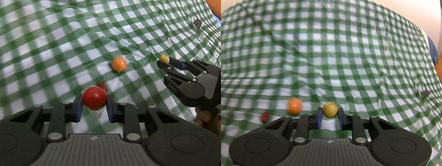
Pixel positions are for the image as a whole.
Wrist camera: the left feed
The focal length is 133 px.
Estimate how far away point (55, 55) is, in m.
0.367
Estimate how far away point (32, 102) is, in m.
0.280
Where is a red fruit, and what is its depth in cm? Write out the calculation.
Pixel: (94, 98)
Endpoints: (92, 110), (95, 85)
Apparent span = √((95 - 92)² + (110 - 85)²) = 25 px
Physical span ≈ 2.8 cm
Distance = focal length × physical span / apparent span = 133 × 2.8 / 25 = 14.9 cm
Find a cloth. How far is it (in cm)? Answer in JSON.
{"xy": [45, 26], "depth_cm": 39.4}
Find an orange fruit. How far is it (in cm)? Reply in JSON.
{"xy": [119, 64], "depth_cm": 33.3}
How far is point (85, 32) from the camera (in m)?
0.406
